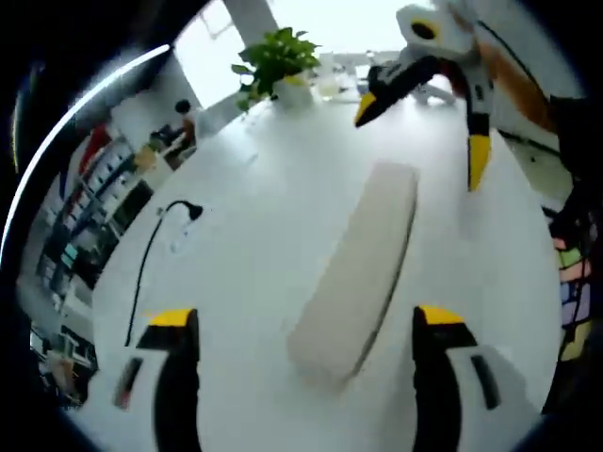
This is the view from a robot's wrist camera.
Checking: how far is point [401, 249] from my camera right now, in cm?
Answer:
Maybe 16.6 cm.
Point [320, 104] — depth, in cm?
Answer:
63.9 cm from the camera.
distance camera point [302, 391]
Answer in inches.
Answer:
4.8 in or so.
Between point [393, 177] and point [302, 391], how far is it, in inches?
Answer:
About 9.5 in, straight-line.
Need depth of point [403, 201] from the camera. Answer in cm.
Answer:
Around 18.8 cm.
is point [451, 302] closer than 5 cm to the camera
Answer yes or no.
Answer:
no
